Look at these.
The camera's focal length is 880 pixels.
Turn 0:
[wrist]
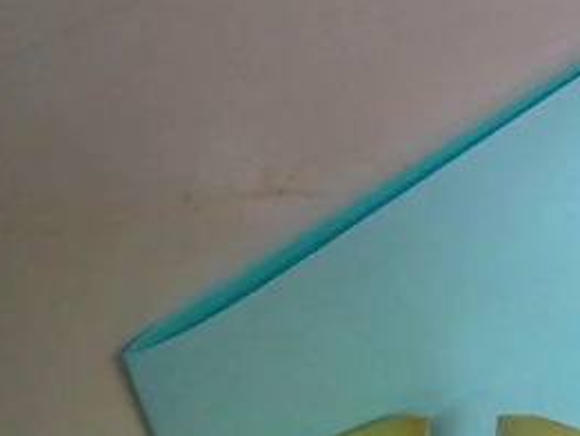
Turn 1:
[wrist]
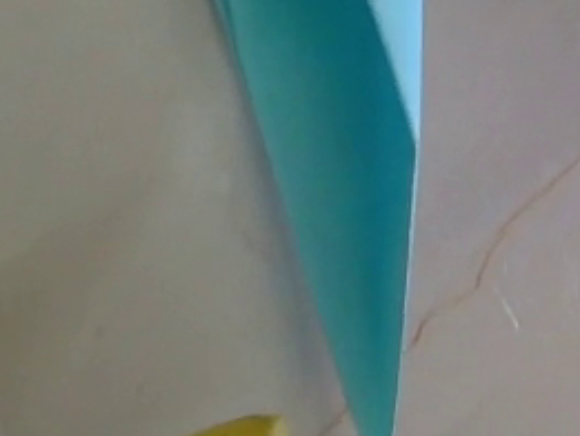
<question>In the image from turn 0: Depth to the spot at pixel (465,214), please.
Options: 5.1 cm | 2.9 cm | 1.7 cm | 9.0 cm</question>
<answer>9.0 cm</answer>
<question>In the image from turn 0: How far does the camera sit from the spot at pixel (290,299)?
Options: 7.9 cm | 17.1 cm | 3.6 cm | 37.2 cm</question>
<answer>7.9 cm</answer>
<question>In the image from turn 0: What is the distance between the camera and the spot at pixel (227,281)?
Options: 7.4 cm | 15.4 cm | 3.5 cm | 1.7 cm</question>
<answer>7.4 cm</answer>
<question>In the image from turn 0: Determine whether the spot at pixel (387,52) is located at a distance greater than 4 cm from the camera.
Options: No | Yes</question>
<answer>Yes</answer>
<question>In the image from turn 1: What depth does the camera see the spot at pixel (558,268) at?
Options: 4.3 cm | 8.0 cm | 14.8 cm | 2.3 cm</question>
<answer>14.8 cm</answer>
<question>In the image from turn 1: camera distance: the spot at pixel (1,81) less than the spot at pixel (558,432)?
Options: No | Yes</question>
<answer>Yes</answer>
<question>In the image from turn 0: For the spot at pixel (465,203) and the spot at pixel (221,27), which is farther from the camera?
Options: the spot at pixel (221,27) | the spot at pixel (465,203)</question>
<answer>the spot at pixel (465,203)</answer>
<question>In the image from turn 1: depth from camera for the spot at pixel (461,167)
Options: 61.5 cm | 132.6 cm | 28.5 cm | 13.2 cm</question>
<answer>13.2 cm</answer>
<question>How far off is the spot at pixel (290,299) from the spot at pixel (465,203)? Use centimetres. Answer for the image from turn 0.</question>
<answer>2.2 cm</answer>
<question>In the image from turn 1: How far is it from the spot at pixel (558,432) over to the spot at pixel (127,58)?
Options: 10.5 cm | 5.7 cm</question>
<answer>10.5 cm</answer>
